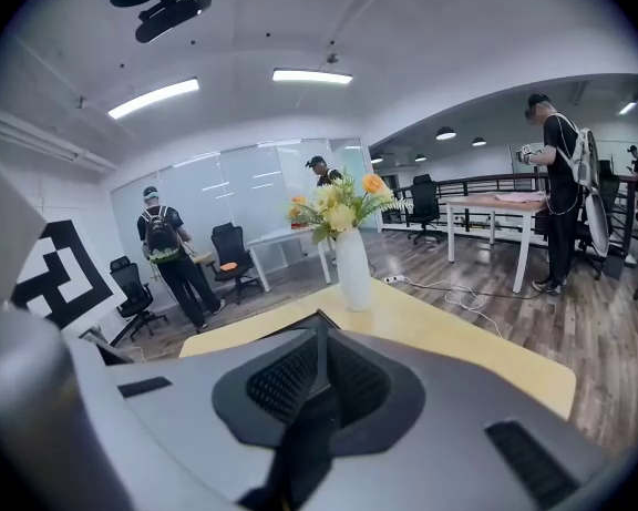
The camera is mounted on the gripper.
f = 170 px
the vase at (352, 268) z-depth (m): 0.32
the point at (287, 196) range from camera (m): 2.92
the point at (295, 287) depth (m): 2.17
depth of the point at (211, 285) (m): 2.49
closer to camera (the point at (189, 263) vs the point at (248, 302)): point at (189, 263)
